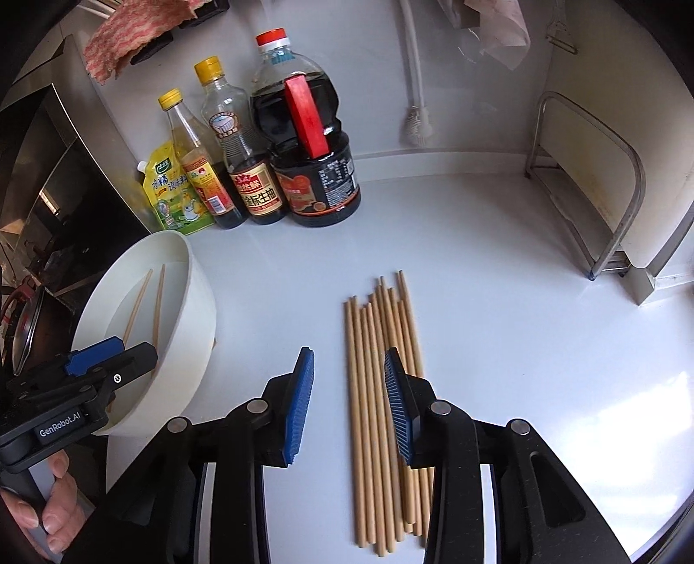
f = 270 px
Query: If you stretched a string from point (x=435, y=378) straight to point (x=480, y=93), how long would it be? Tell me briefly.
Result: 14 in or so.
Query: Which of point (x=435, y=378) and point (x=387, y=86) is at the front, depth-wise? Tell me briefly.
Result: Should be point (x=435, y=378).
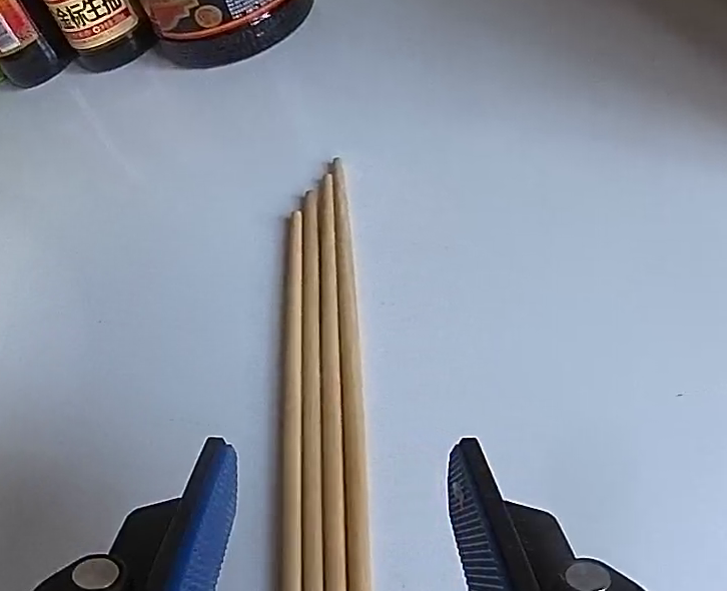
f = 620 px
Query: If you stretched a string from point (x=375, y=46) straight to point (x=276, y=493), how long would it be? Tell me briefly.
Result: 9 in or so.
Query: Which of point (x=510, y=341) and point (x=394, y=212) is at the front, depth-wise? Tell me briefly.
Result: Should be point (x=510, y=341).
